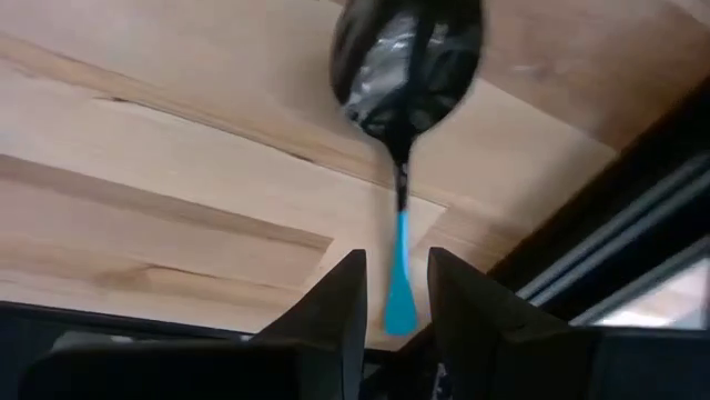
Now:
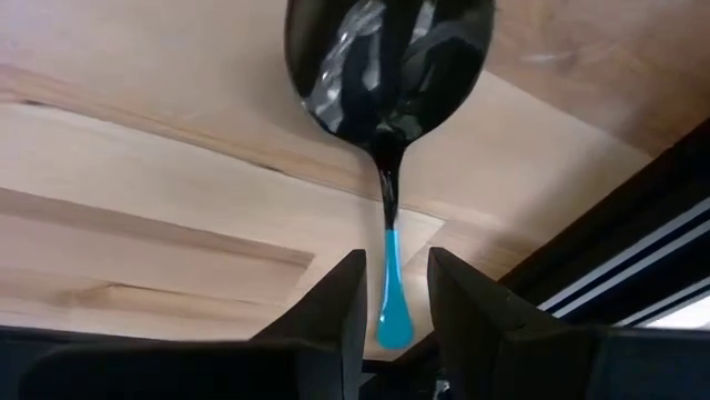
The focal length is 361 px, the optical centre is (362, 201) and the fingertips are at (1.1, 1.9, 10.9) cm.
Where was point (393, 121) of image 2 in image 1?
[407, 115]
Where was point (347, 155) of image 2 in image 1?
[367, 147]
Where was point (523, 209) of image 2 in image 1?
[513, 197]
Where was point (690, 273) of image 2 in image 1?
[651, 258]
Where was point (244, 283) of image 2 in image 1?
[267, 266]
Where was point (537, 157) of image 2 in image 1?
[524, 150]
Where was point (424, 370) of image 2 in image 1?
[426, 361]
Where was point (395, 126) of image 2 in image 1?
[408, 119]
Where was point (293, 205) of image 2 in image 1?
[318, 191]
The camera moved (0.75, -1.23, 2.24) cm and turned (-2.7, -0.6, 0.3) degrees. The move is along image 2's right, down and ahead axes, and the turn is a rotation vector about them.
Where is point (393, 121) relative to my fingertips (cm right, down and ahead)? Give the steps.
Match in image 1: (407, 115)
Lens distortion: small
Corrected for the turn = (407, 115) rotated by (2.7, 0.6, -0.3) degrees = (411, 96)
Parallax in y = 96 - 121 = -25 px
Pixels from centre = 96 - 201 = -105 px
Depth = (focal length × move down - pixels from centre × move ahead) / parallax = (361 × (-1.23) - (-105) × 2.24) / (-25) = (-444.03 - (-235.2)) / (-25) = -208.83 / (-25) = 8.4 cm
Right of the camera = (x - centre x) × depth / focal length = (393 - 362) × 8.4 / 361 = 0.7 cm
Down from the camera = (y - centre y) × depth / focal length = (121 - 201) × 8.4 / 361 = -1.9 cm
Offset = (right, down, depth) - fingertips = (0.7, -1.9, 8.4) - (1.1, 1.9, 10.9) = (-0.4, -3.8, -2.5) cm
Between the fingers? no
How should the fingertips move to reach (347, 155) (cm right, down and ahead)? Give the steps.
Match in image 1: (367, 147)
Lens distortion: small
Corrected for the turn = (367, 147) rotated by (2.7, 0.6, -0.3) degrees = (371, 129)
Parallax in y = 129 - 155 = -26 px
Pixels from centre = 129 - 201 = -72 px
Depth = (focal length × move down - pixels from centre × move ahead) / parallax = (361 × (-1.23) - (-72) × 2.24) / (-26) = (-444.03 - (-161.28)) / (-26) = -282.75 / (-26) = 10.9 cm
Right of the camera = (x - centre x) × depth / focal length = (347 - 362) × 10.9 / 361 = -0.5 cm
Down from the camera = (y - centre y) × depth / focal length = (155 - 201) × 10.9 / 361 = -1.4 cm
Offset = (right, down, depth) - fingertips = (-0.5, -1.4, 10.9) - (1.1, 1.9, 10.9) = (-1.6, -3.3, 0.0) cm
Between the fingers? no
